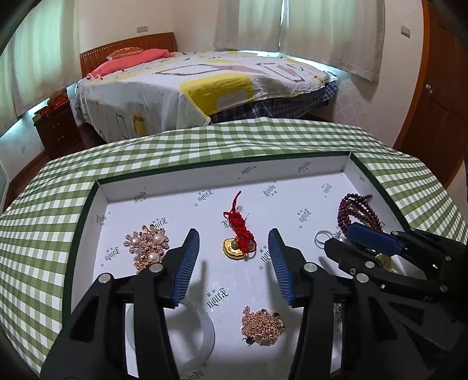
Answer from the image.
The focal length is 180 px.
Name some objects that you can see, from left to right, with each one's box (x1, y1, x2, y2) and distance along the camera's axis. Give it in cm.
white box: [71, 153, 407, 380], 19.9 cm
bed: [76, 33, 338, 142], 31.6 cm
red pillow: [87, 49, 175, 79], 115.8 cm
red pillow: [106, 47, 144, 60], 123.3 cm
pearl brooch: [124, 224, 169, 273], 13.9 cm

